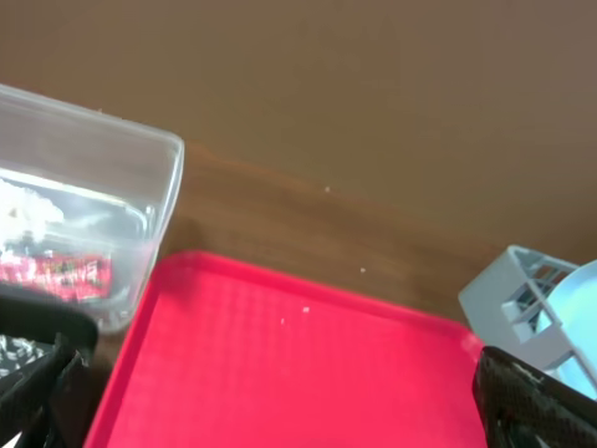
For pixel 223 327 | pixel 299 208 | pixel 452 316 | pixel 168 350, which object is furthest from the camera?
pixel 299 208

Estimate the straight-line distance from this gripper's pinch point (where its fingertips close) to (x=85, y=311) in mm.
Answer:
268

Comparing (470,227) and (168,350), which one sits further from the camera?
(470,227)

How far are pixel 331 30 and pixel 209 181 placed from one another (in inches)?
10.44

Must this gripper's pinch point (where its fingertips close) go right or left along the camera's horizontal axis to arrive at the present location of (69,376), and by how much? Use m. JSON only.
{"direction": "left", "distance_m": 0.045}

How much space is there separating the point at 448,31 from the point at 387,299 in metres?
0.368

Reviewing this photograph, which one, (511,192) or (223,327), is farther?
(511,192)

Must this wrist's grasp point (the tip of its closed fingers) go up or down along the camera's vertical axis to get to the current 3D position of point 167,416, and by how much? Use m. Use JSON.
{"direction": "down", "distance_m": 0.111}

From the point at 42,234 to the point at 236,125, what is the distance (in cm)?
33.5

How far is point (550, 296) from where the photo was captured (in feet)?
1.552

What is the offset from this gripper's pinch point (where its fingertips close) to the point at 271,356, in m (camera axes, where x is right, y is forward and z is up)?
(-0.021, 0.284, -0.091)

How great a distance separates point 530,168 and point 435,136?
0.177 metres

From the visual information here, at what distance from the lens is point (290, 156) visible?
656mm

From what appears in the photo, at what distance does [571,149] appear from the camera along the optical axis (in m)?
0.658

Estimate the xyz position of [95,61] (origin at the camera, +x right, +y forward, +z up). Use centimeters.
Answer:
(-29.0, 56.1, 23.2)

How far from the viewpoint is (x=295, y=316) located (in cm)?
43.1

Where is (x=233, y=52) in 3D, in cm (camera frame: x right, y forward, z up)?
(-9.2, 56.1, 23.9)

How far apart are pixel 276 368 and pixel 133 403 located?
127 mm

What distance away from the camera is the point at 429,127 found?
0.632 meters

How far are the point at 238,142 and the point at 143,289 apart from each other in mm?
362

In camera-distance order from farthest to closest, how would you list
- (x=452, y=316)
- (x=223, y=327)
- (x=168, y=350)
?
(x=452, y=316) > (x=223, y=327) > (x=168, y=350)

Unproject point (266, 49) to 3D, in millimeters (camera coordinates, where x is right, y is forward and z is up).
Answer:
(-44, 558, 243)

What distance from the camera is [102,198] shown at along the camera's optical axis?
1.476ft

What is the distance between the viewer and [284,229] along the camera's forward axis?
550mm

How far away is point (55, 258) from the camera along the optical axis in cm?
35.5

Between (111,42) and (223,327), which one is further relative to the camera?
(111,42)

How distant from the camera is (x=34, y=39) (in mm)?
541
